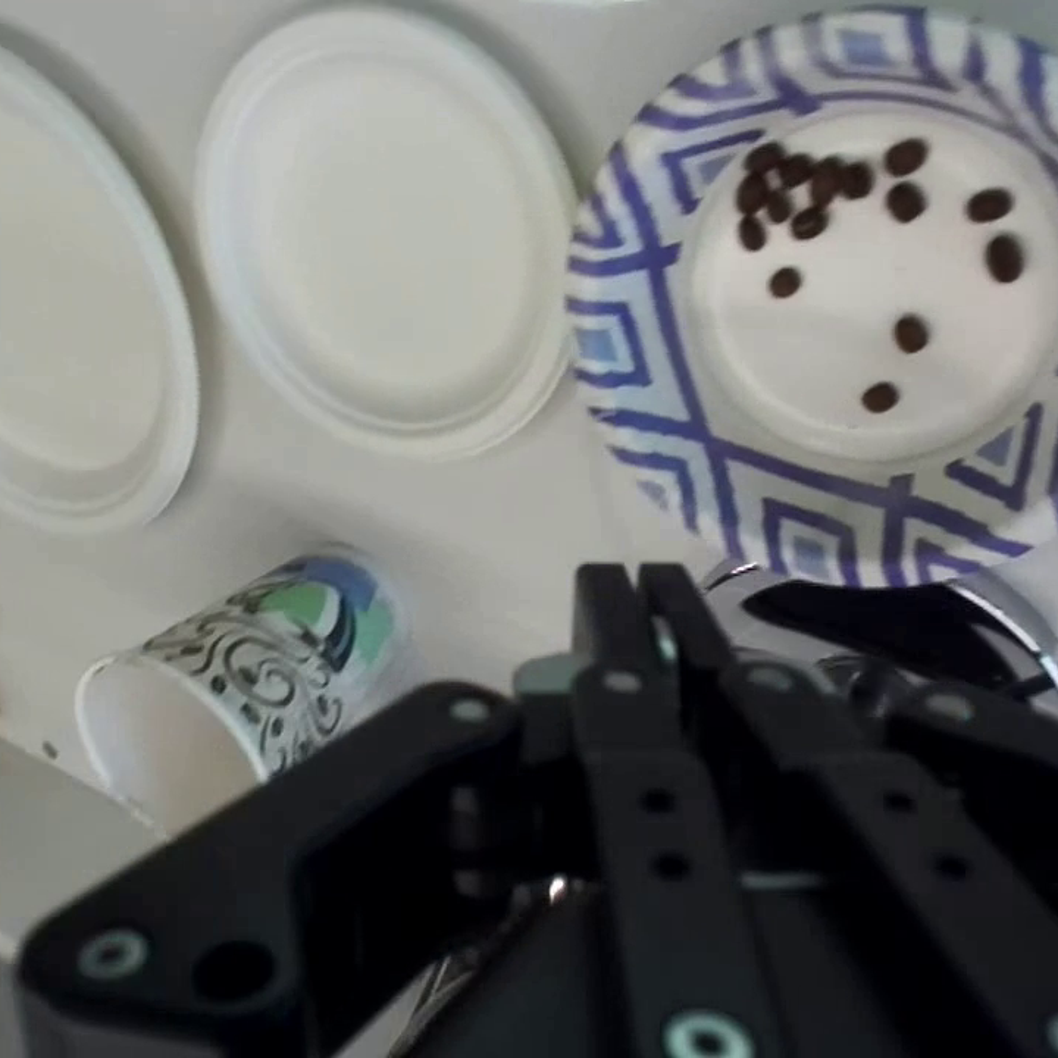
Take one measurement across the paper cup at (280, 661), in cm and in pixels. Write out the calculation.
Physical span: about 13.0 cm
Edges: (97, 771), (393, 595)
Span in the image = sqrt((393 - 97)^2 + (771 - 595)^2) = 344 px
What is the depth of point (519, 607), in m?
0.41
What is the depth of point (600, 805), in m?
0.10
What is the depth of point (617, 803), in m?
0.10
